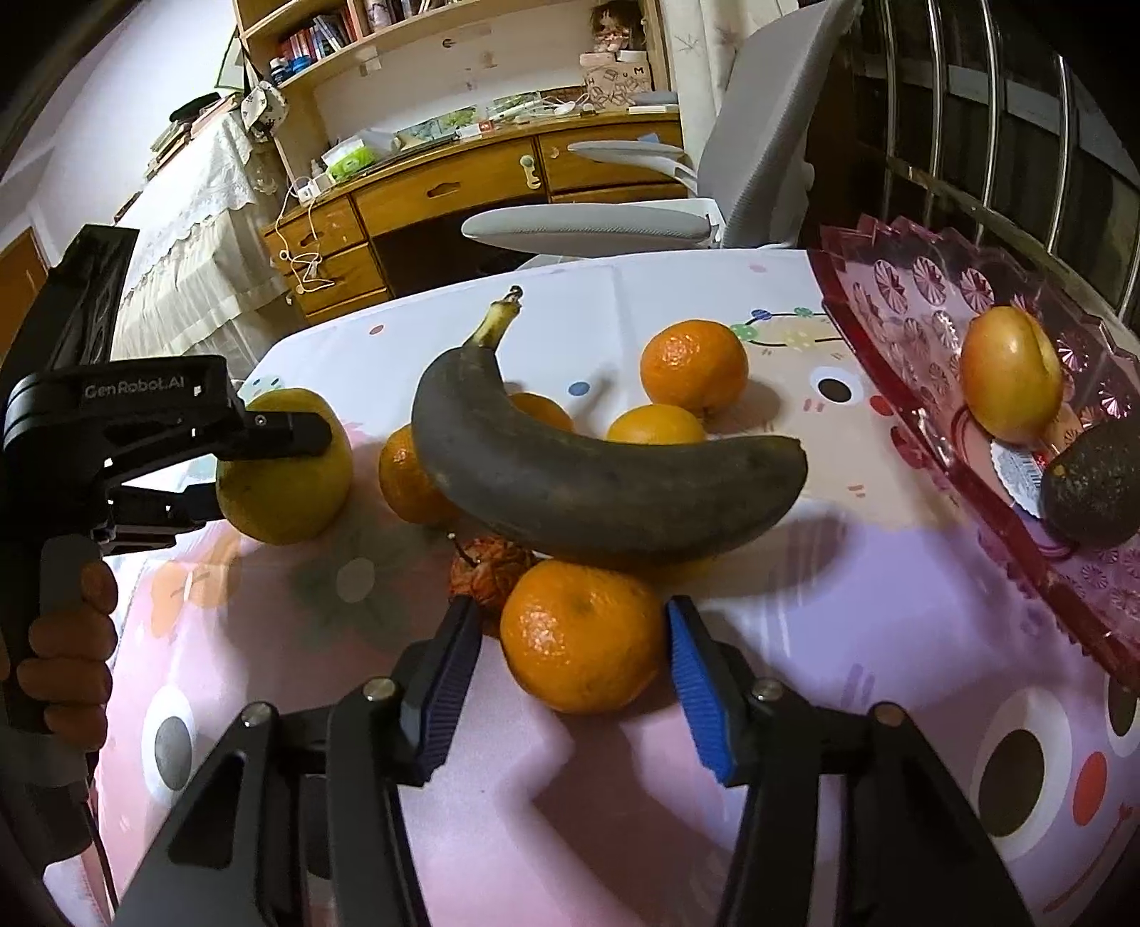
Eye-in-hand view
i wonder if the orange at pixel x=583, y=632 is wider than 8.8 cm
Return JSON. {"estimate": false}
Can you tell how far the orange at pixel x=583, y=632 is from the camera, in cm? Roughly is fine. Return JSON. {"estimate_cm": 10}
